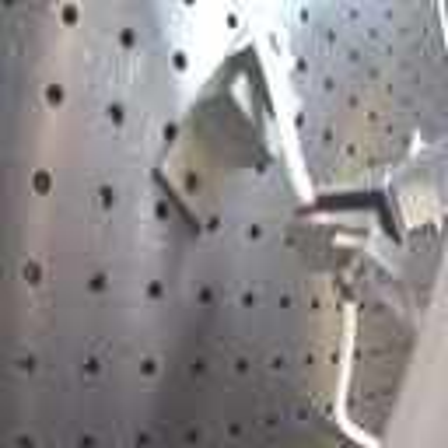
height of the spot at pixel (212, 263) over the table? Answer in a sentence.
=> Relative to the table, the height of the spot at pixel (212, 263) is 0.0in.
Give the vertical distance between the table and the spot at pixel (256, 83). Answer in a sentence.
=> Relative to the table, the height of the spot at pixel (256, 83) is 0.6in.
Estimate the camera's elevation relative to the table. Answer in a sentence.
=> The lens's height over the table is 5.2in.
